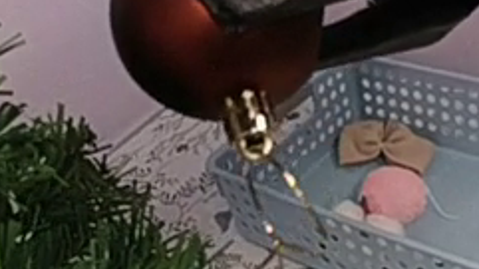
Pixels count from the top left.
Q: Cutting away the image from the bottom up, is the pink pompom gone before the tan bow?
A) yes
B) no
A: A
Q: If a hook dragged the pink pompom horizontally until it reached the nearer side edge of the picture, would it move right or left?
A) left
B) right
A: B
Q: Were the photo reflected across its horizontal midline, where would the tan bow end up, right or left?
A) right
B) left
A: A
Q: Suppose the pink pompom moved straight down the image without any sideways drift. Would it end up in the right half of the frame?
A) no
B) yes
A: B
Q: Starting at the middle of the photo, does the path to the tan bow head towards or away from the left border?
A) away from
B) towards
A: A
